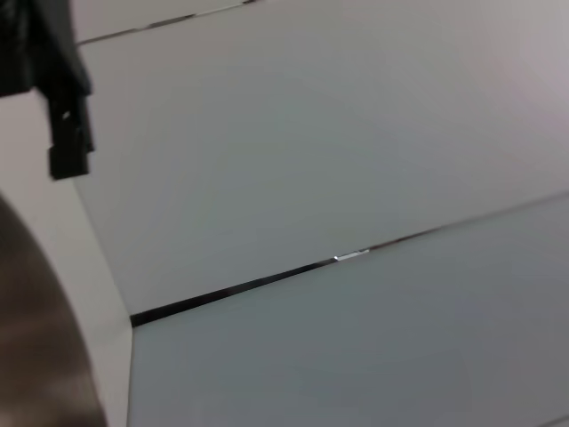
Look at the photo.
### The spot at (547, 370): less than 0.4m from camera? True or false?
False

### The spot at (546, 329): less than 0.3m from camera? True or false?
False

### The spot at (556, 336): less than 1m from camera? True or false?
True

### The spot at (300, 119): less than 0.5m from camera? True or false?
False

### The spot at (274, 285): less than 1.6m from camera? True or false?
True

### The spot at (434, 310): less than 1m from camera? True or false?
True

